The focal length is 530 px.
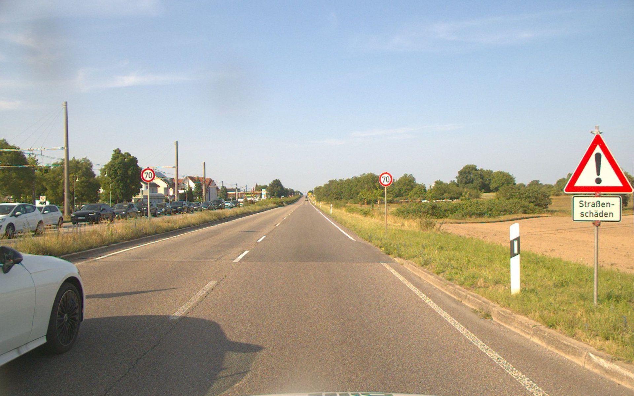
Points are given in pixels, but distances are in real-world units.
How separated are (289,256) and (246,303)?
6.49 meters

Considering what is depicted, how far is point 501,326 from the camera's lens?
6751 mm

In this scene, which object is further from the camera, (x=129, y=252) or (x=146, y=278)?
(x=129, y=252)

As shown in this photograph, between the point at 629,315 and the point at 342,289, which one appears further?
the point at 342,289

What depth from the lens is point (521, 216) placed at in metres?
62.6

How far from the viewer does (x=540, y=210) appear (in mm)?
71383

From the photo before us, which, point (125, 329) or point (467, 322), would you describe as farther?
point (467, 322)

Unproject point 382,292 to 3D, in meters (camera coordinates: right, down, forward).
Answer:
(1.02, 1.59, 9.05)

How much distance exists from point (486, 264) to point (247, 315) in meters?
6.13

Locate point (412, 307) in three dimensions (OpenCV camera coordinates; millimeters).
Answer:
(1323, 1576, 7791)

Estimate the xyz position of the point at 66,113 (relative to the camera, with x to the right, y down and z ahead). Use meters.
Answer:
(-26.78, -8.15, 55.83)

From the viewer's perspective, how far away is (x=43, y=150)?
56.3 m

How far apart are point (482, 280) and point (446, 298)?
0.77 metres

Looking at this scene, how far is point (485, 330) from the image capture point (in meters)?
6.48

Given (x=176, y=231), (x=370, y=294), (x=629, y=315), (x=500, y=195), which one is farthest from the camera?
(x=500, y=195)

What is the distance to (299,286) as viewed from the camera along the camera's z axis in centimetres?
957

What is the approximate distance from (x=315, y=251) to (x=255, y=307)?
27.0 feet

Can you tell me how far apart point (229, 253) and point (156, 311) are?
7.89 metres

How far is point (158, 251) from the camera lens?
614 inches

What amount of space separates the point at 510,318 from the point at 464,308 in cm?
99

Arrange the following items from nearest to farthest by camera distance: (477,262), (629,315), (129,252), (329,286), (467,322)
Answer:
(629,315) < (467,322) < (329,286) < (477,262) < (129,252)

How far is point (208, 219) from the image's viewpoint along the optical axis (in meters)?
32.7

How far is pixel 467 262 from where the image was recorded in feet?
37.8
